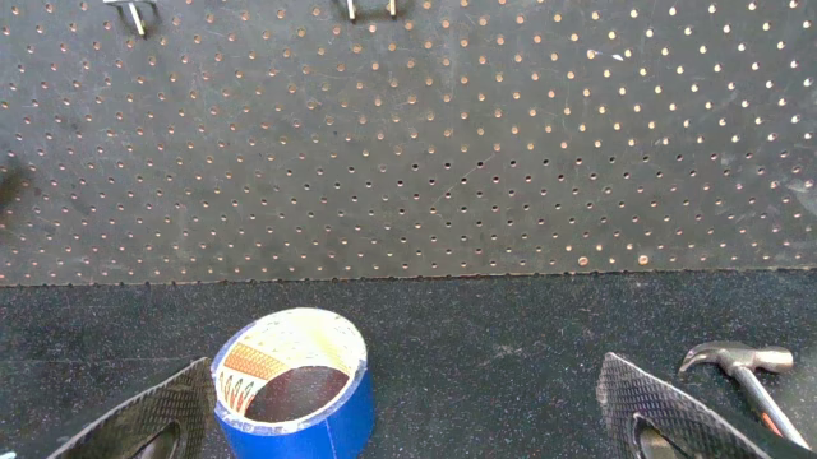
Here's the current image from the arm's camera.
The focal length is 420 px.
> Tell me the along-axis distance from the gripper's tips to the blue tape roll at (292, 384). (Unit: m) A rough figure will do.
0.13 metres
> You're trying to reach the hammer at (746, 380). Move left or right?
right
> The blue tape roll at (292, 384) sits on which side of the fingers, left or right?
left
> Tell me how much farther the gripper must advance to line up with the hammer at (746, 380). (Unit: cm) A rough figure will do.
11 centimetres
